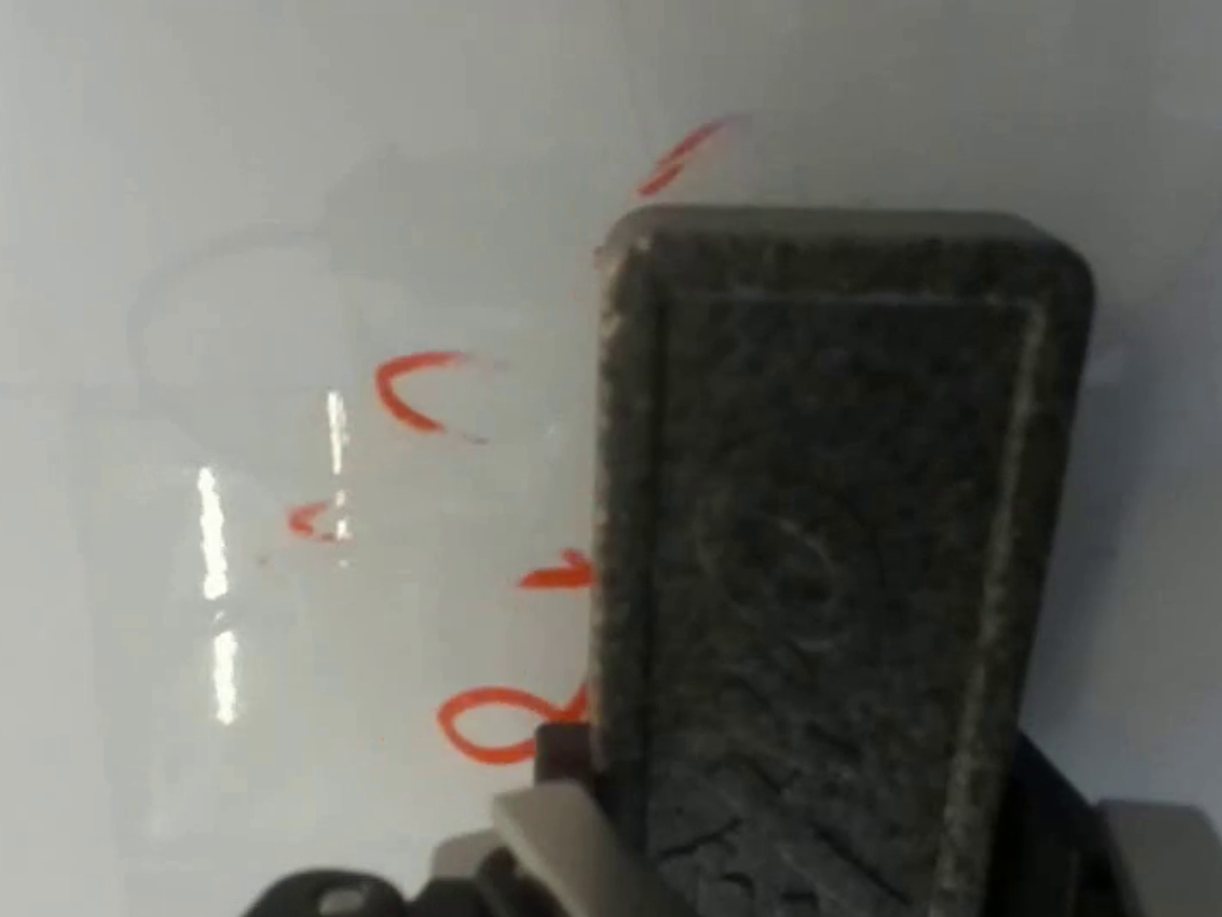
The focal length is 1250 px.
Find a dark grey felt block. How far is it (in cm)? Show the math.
Pixel: (840, 347)
Opposite edges: (593, 632), (1028, 649)
Apparent size = sqrt((1028 - 593)**2 + (649 - 632)**2) = 435 px
Physical size ~ 4.9 cm
Depth = focal length * physical size / apparent size = 1250 * 4.9 / 435 = 14.1 cm
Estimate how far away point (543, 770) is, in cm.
15.1
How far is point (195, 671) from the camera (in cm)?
18.2
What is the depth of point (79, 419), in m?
0.17
